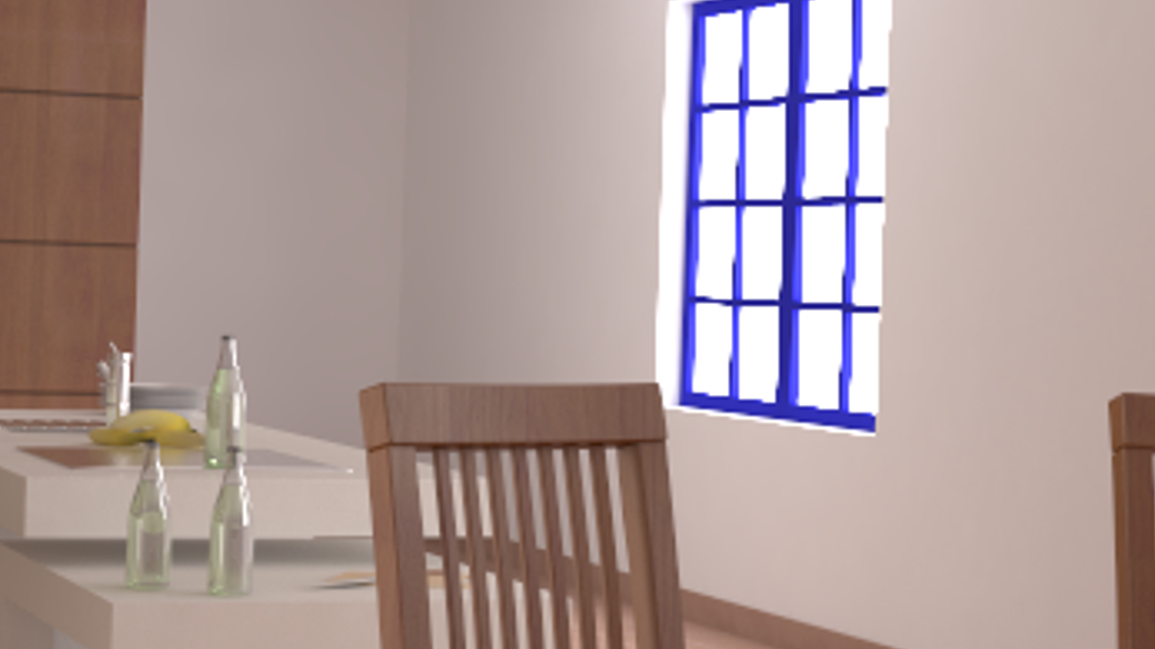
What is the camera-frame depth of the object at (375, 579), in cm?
484.4
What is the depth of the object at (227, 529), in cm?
460.6
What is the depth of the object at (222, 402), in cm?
522.1
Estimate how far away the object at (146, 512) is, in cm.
465.5
